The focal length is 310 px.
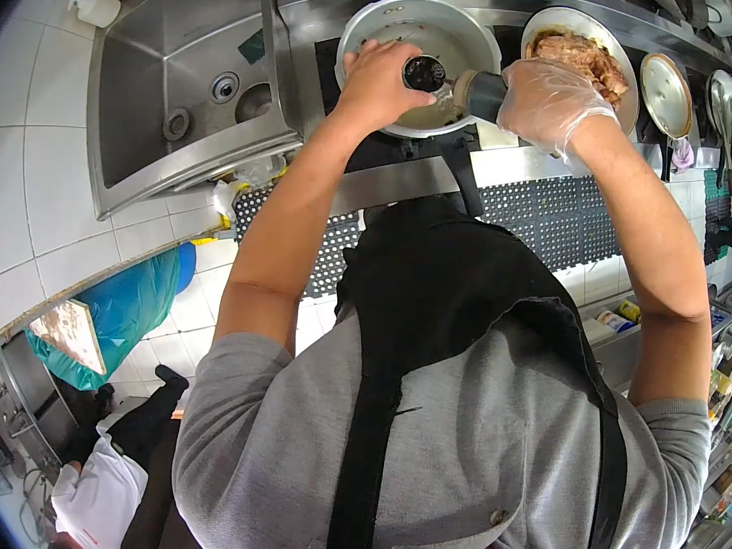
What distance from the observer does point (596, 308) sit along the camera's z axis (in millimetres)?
1446

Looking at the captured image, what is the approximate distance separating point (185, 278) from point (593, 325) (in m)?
2.17

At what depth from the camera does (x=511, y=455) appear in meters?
0.16

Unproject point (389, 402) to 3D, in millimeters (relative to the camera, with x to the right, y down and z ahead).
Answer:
(14, 86, 197)

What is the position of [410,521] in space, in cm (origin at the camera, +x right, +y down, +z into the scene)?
(2.0, 14.5, 14.0)

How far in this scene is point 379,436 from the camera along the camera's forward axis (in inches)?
7.07

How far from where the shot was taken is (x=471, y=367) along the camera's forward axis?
0.23 metres

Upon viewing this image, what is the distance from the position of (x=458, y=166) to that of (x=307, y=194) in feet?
0.82

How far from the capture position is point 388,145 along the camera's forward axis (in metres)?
0.58

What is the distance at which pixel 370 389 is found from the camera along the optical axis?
207 millimetres

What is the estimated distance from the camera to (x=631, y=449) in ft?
0.49

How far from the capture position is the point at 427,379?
0.707 feet

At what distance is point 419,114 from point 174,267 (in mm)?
1232

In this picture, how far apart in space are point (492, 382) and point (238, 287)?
0.28 metres

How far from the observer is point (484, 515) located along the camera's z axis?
5.33 inches

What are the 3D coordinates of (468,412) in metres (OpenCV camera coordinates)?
(0.069, 0.098, 0.195)

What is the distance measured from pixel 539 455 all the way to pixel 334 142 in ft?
1.18

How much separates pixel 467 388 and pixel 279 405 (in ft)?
0.46
